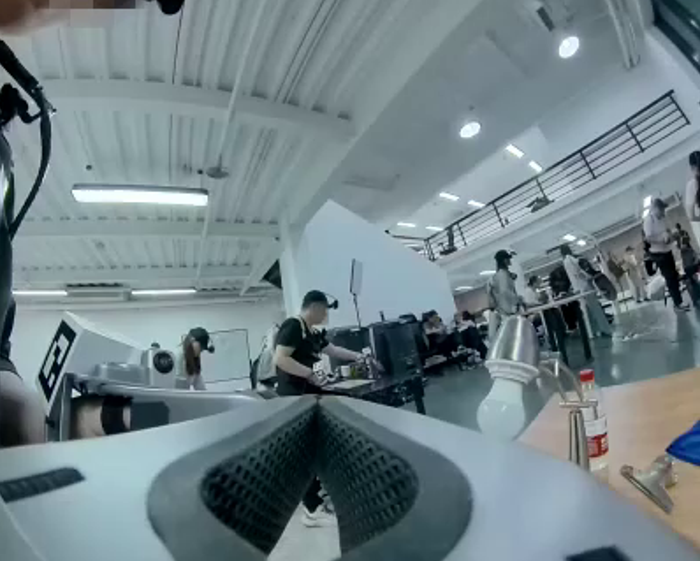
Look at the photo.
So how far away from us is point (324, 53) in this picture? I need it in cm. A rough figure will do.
137 centimetres
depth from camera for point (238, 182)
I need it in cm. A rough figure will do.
242 centimetres
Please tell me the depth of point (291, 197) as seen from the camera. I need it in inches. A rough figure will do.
115 inches
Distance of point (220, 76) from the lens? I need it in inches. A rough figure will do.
52 inches
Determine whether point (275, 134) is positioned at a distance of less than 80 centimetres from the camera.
nope
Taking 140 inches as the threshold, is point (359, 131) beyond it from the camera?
nope
